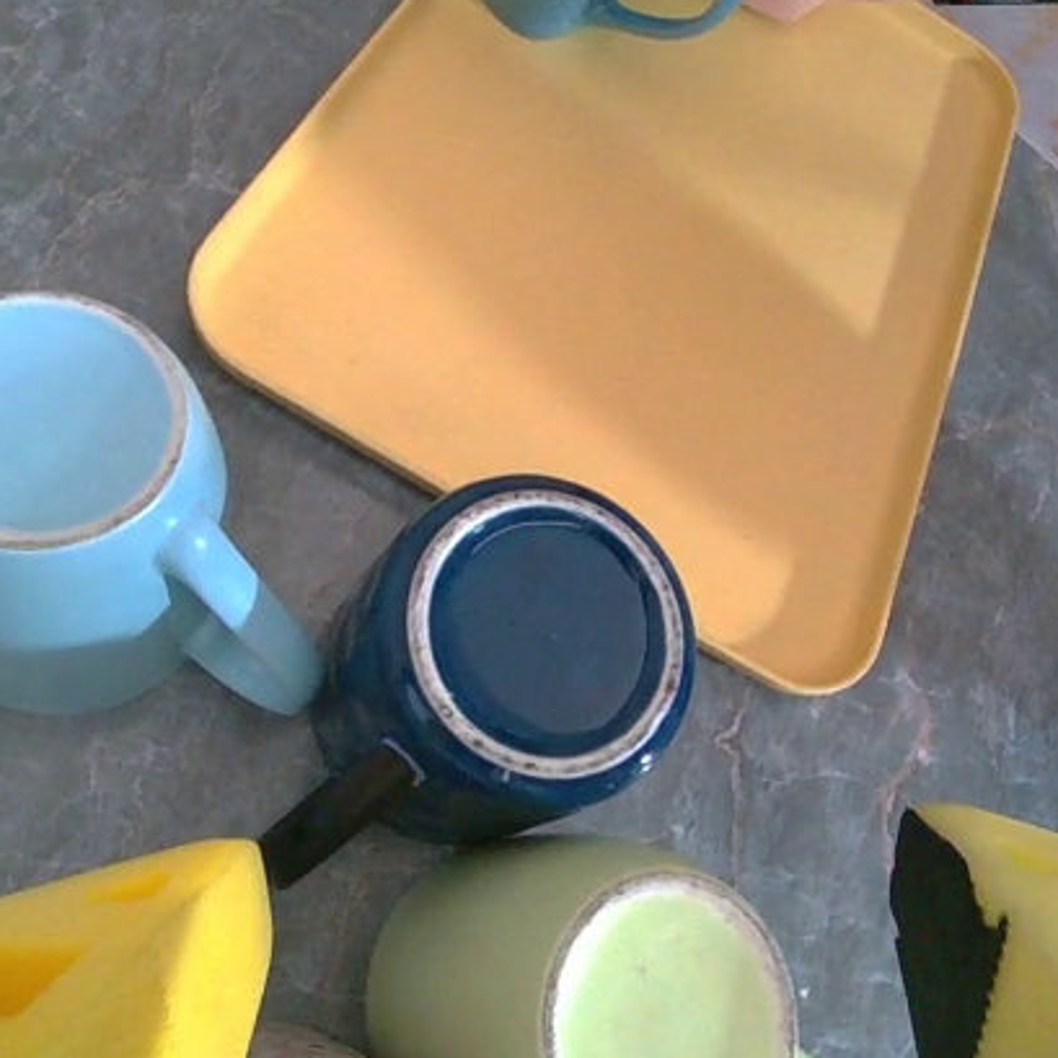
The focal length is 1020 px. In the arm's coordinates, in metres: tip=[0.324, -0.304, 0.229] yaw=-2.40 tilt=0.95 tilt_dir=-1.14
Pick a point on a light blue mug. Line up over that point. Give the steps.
Light blue mug: pixel (40, 443)
Spot straight below the gripper: (274, 925)
Error right in the picture ≈ -0.068 m
Error up in the picture ≈ 0.084 m
Picture right, in the arm's axes = (cos(yaw), sin(yaw)) = (cos(-2.40), sin(-2.40)) = (-0.737, -0.675)
Picture up, in the arm's axes = (-sin(yaw), cos(yaw)) = (0.675, -0.737)
Move = error right * picture right + error up * picture up = -0.068 * (-0.737, -0.675) + 0.084 * (0.675, -0.737) = (0.107, -0.016) m
Goal = tip + move = (0.324, -0.304) + (0.107, -0.016) = (0.431, -0.320) m
Length of the move = sqrt(0.107^2 + (-0.016)^2) = 0.108 m
Lined up to begin with (within 0.02 m)? 0.108 >= 0.02, so no
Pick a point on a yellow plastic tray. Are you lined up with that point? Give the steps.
Yellow plastic tray: pixel (666, 275)
Spot straight below the gripper: (274, 925)
Error right in the picture ≈ 0.124 m
Error up in the picture ≈ 0.240 m
Picture right, in the arm's axes = (cos(yaw), sin(yaw)) = (cos(-2.40), sin(-2.40)) = (-0.737, -0.675)
Picture up, in the arm's axes = (-sin(yaw), cos(yaw)) = (0.675, -0.737)
Move = error right * picture right + error up * picture up = 0.124 * (-0.737, -0.675) + 0.240 * (0.675, -0.737) = (0.071, -0.261) m
Goal = tip + move = (0.324, -0.304) + (0.071, -0.261) = (0.395, -0.565) m
Length of the move = sqrt(0.071^2 + (-0.261)^2) = 0.270 m
Lined up (within 0.02 m)? 0.270 >= 0.02, so no
